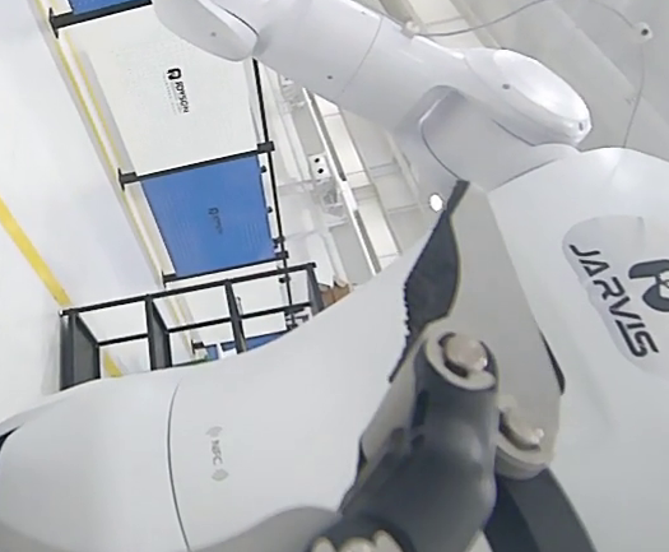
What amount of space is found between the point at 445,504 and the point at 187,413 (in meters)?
0.451

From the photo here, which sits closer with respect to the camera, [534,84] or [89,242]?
[534,84]

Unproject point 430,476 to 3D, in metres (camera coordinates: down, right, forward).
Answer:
(0.022, 0.010, 0.079)

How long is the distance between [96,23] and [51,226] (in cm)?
143.3

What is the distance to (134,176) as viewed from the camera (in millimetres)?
3829

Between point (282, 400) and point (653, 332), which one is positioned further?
point (282, 400)

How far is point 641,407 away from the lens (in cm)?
37.6

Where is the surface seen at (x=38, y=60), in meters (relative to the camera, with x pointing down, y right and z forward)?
(-1.048, -1.420, 2.692)

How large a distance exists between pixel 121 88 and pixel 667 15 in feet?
11.181

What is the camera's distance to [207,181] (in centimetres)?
400.4

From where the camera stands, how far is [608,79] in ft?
15.205

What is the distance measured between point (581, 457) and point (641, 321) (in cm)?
7.8

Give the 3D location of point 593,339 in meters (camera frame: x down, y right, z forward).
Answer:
(0.031, 0.134, 0.390)

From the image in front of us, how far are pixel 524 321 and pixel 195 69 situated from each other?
3723mm

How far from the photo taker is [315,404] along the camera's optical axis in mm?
473

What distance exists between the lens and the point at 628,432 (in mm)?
378

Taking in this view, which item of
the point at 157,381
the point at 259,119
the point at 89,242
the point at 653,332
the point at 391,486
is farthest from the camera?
the point at 259,119

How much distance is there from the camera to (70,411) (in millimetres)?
544

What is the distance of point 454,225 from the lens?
11.7 cm

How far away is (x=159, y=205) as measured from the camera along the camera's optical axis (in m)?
4.025

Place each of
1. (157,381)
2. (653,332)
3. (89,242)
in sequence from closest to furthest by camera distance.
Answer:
(653,332) → (157,381) → (89,242)

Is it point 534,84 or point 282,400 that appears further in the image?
point 534,84

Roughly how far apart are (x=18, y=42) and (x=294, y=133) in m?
3.219
